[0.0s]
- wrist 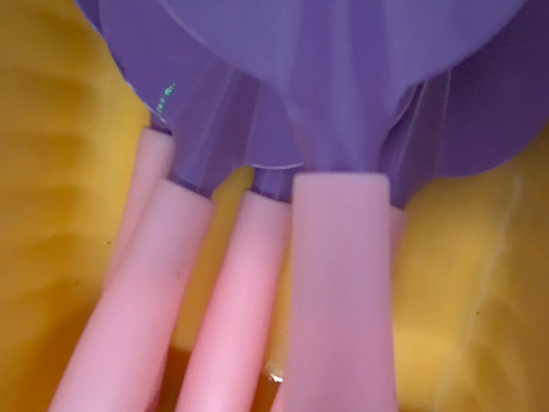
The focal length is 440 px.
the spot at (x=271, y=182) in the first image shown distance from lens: 14.1 cm
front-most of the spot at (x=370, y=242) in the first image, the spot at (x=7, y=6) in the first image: the spot at (x=370, y=242) in the first image
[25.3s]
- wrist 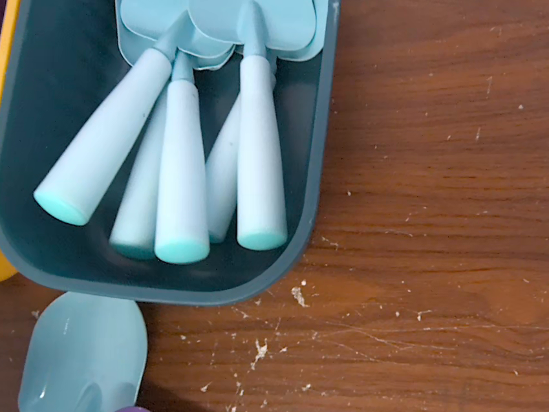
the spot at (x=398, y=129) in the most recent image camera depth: 27.4 cm
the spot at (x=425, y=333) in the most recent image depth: 24.0 cm
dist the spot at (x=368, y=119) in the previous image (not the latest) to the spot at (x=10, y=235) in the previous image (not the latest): 11.2 cm
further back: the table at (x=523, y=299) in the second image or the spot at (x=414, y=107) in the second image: the spot at (x=414, y=107) in the second image
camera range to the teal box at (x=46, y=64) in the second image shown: 25.3 cm
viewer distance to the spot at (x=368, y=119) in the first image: 8.4 cm
